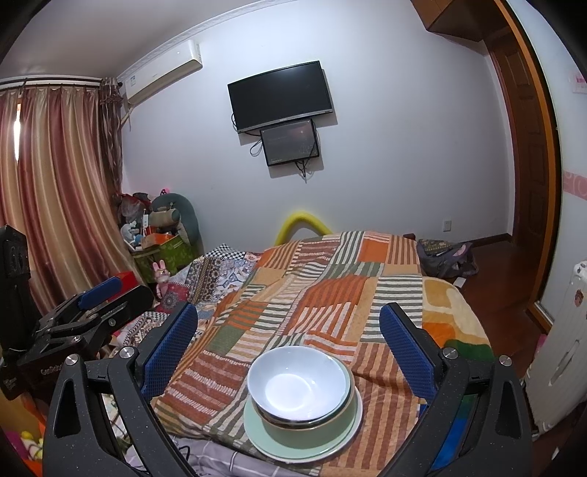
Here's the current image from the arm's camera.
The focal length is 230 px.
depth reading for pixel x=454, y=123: 4.1 feet
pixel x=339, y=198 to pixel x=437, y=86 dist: 4.3 feet
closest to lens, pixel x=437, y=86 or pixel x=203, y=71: Pixel x=437, y=86
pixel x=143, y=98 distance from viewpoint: 5.0 feet
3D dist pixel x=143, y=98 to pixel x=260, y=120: 4.4 feet
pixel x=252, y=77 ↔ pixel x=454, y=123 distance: 5.3 feet
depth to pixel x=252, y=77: 4.4 feet
